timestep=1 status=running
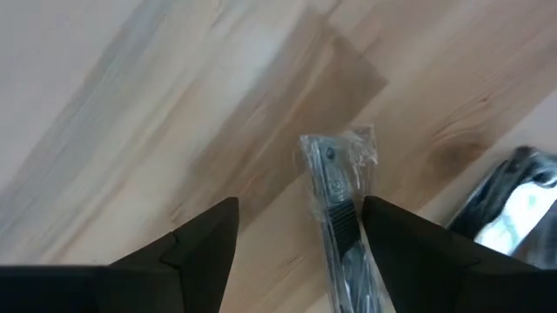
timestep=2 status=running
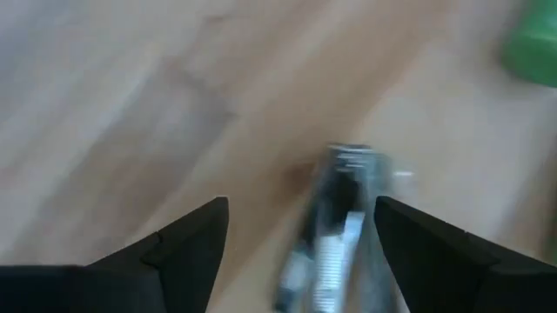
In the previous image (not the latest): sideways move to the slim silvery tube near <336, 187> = right by 1.1 centimetres
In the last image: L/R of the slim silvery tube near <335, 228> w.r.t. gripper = right
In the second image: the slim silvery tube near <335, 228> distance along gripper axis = 0.5 centimetres
